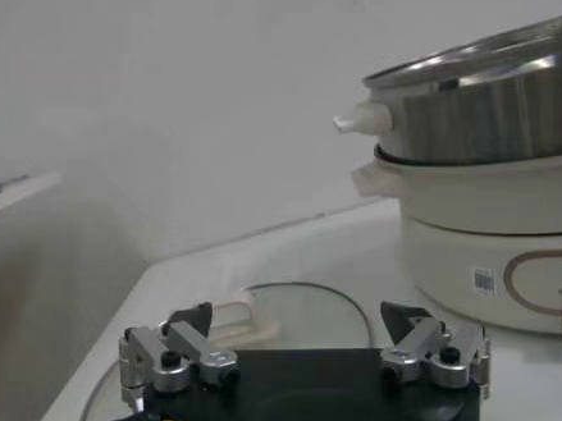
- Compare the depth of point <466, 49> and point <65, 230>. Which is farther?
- Point <65, 230>.
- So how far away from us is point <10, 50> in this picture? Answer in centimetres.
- 66.9 centimetres.
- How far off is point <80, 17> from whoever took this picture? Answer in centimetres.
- 65.5 centimetres.
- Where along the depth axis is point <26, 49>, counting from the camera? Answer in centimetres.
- 66.9 centimetres.
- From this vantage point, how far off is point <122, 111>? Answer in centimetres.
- 69.7 centimetres.
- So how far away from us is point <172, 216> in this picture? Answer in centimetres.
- 74.9 centimetres.
